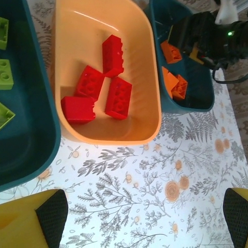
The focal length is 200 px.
**Question:** Distance the end effector must still advance to draw level with the orange bin seen at 144,98, in centimeters? No need to be exact. Answer in JSON.
**Answer:** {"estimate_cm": 25}

